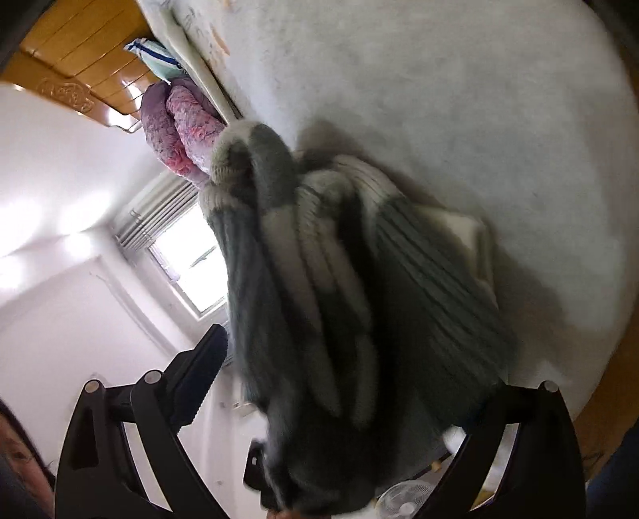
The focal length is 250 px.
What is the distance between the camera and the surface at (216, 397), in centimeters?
297.6 centimeters.

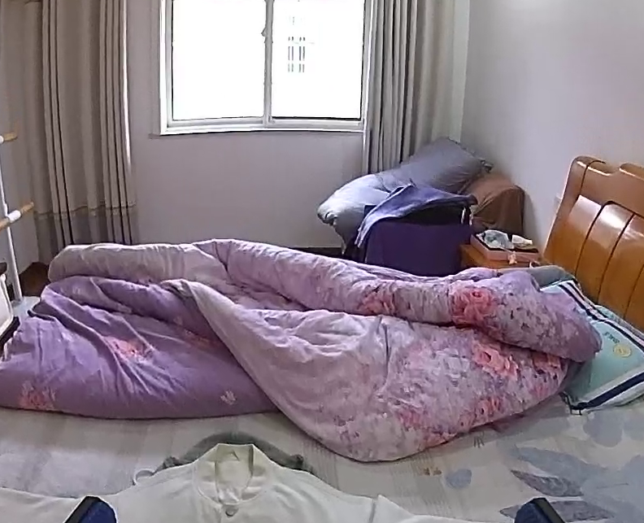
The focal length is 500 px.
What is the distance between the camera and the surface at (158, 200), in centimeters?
354.5 centimeters.

